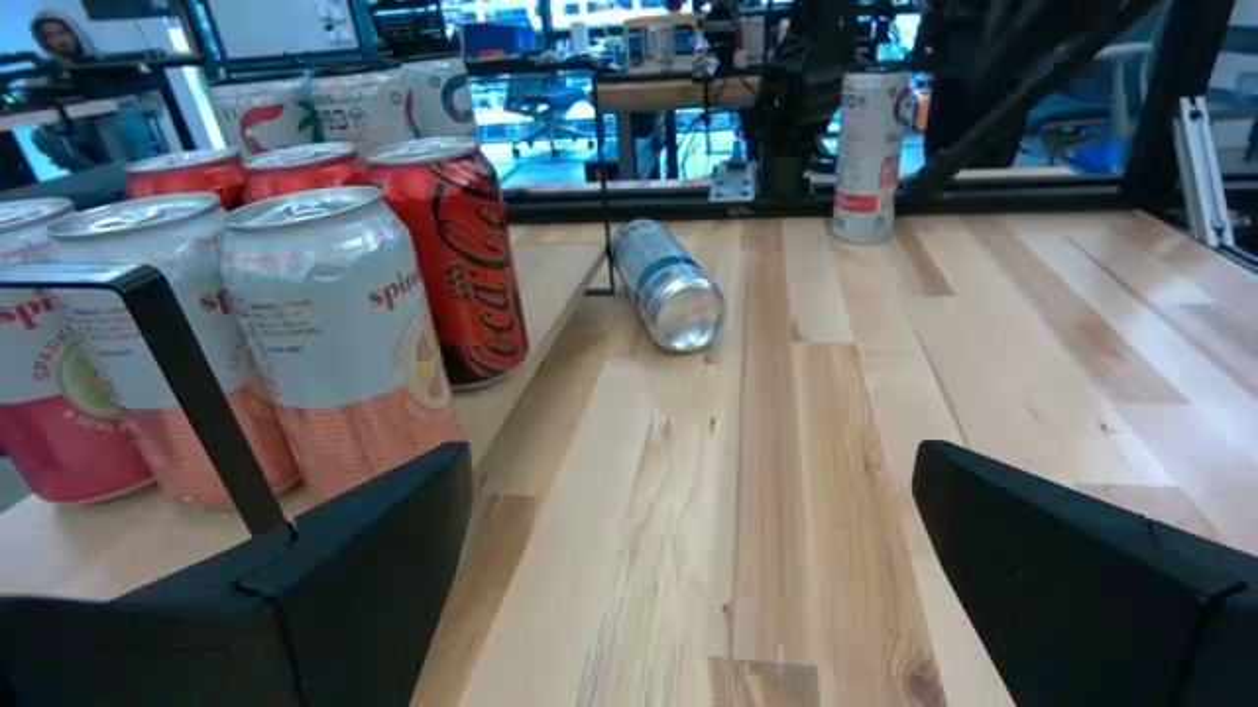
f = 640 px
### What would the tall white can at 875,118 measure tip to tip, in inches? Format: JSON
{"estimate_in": 6.2}

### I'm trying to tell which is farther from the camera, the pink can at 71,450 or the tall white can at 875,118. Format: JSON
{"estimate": "tall white can"}

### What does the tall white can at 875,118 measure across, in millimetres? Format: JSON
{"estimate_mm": 55}

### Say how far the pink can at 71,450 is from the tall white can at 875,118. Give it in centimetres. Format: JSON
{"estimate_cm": 62.2}

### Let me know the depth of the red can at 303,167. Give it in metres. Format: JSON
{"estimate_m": 0.296}

